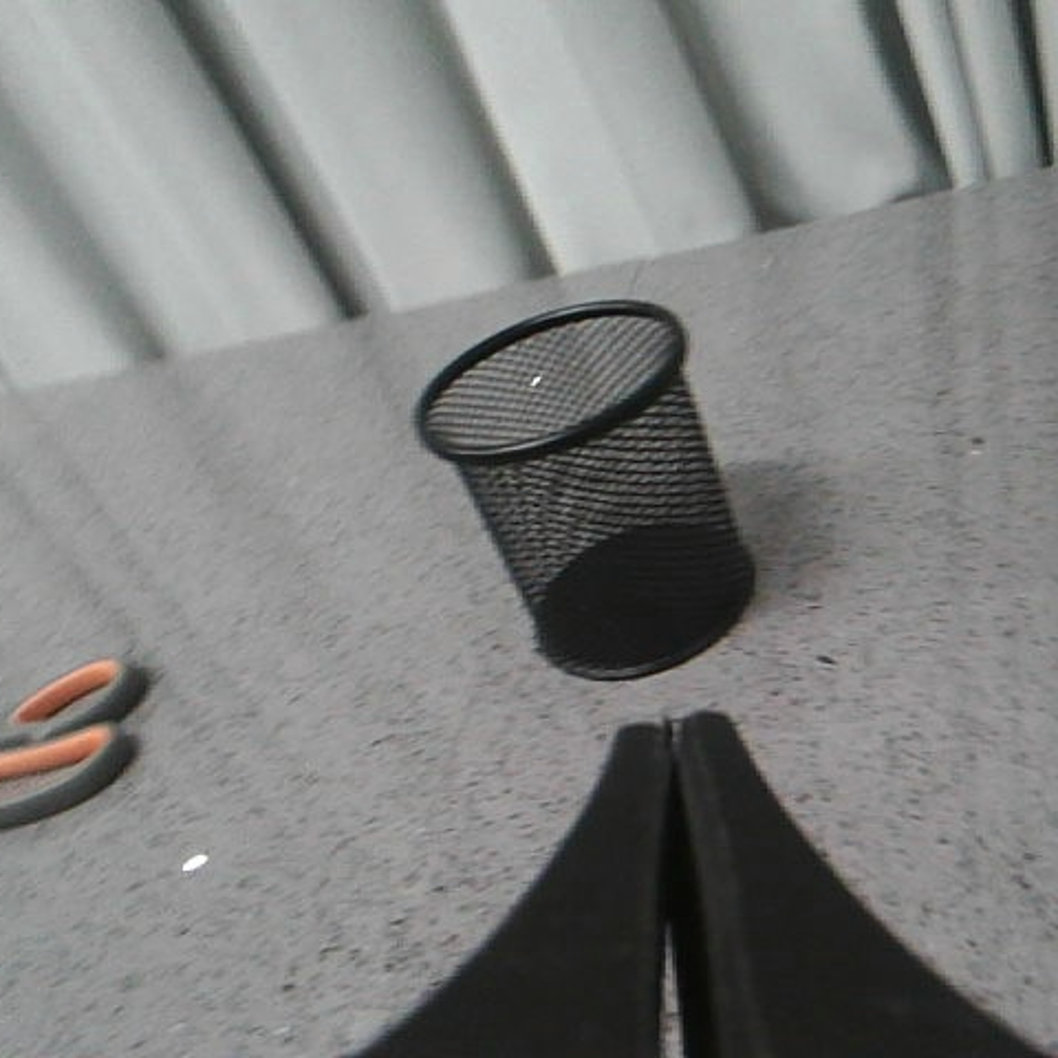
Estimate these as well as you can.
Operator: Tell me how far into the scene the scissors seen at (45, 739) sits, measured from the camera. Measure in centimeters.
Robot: I'd say 40.9 centimeters.
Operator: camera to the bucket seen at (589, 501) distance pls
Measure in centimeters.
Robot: It's roughly 32.0 centimeters from the lens.
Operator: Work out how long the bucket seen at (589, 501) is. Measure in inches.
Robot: Best guess, 5.0 inches.
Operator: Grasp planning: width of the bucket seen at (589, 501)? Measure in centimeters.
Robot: 7.5 centimeters
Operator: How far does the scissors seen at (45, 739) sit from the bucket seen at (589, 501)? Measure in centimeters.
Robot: They're about 24.6 centimeters apart.
